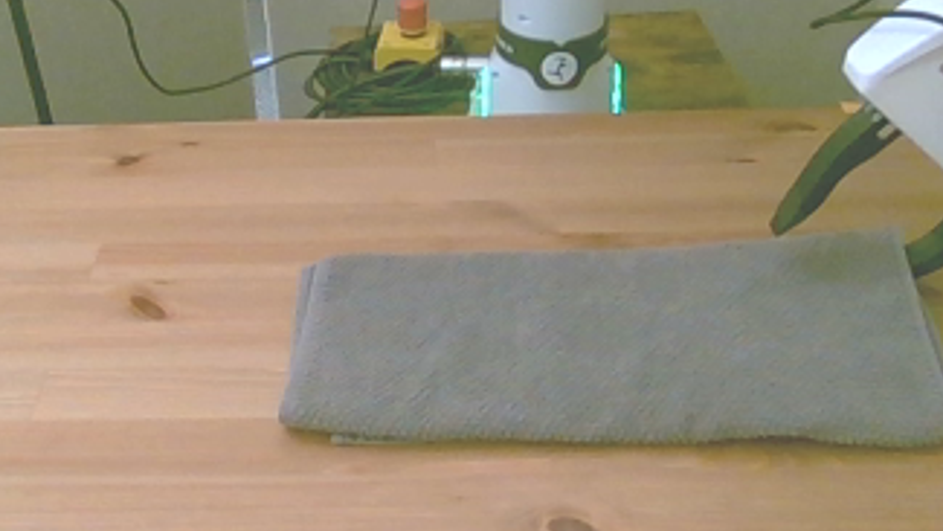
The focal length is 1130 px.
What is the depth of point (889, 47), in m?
0.65
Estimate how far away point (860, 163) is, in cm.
69.5
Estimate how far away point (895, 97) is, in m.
0.66
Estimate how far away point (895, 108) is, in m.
0.67
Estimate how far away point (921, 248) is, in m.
0.74
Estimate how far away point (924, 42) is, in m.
0.64
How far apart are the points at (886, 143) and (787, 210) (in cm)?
7.1
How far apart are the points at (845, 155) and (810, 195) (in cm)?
3.3
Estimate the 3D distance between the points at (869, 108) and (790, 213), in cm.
7.9
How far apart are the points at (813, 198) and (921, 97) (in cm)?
8.8
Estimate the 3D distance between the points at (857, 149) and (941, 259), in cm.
11.0
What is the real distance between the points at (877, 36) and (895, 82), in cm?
2.9
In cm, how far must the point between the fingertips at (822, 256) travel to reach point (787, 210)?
5.1
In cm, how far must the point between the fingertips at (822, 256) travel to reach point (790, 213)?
5.2
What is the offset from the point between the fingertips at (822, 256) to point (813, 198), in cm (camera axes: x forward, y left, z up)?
-3.8, 2.0, 3.8
